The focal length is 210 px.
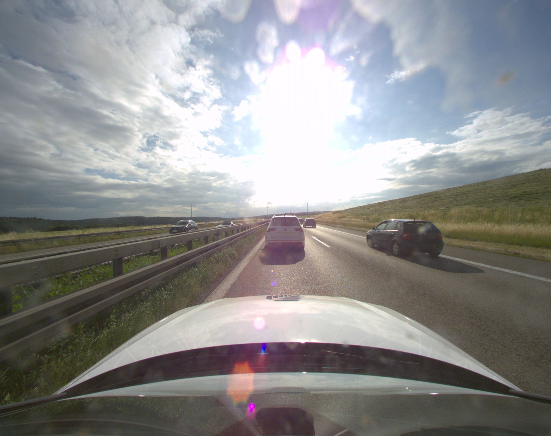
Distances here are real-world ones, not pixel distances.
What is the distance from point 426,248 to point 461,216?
25947 mm

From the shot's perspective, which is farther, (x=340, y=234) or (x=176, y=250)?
(x=340, y=234)

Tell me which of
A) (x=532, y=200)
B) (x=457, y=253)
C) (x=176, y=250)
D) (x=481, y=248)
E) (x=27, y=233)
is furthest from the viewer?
(x=532, y=200)

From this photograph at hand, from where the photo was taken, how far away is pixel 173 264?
14.5 ft

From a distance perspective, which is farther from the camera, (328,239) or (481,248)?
(328,239)

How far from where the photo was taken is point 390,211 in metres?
60.7

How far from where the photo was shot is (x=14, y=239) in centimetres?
1354

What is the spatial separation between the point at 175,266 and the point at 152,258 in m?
2.07

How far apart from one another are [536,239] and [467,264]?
7794 mm

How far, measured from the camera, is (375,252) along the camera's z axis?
29.3 feet

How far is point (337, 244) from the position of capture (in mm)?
11382

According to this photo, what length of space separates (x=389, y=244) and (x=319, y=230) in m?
14.7

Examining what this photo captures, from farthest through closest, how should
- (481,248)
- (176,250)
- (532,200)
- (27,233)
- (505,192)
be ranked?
(505,192) > (532,200) > (27,233) > (481,248) > (176,250)

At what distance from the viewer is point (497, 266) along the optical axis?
612 cm

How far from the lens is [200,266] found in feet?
18.1

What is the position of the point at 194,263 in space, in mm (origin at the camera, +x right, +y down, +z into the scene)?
(-2117, 1163, 5526)

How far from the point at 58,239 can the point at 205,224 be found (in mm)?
29526

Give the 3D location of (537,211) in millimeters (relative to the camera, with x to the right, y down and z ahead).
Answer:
(27250, -710, 21032)

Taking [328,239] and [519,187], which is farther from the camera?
[519,187]

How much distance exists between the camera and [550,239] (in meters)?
9.42

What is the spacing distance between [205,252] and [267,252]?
3277mm

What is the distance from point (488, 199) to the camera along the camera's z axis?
38.3m

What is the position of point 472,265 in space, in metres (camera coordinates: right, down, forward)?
(6.08, 1.44, 6.31)
